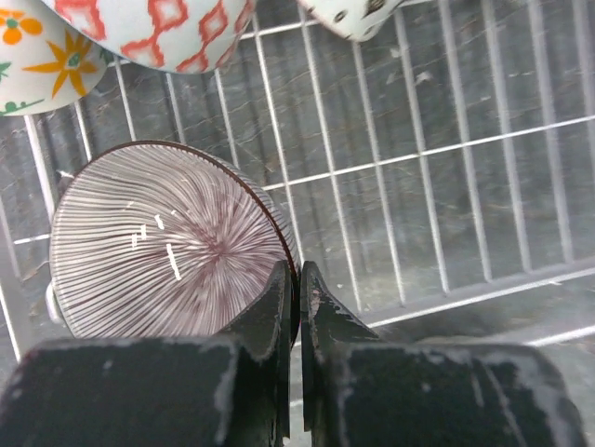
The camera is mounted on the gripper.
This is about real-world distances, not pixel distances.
distance from point [84, 38] to point [360, 167] is roughly 170 millimetres
The scene depth at point [331, 288] is 256 millimetres.
In camera coordinates, point [255, 172] has a depth of 248 millimetres.
The camera is separated from point [430, 252] by 258 millimetres.
From the lens, point [360, 167] is about 251 millimetres away.
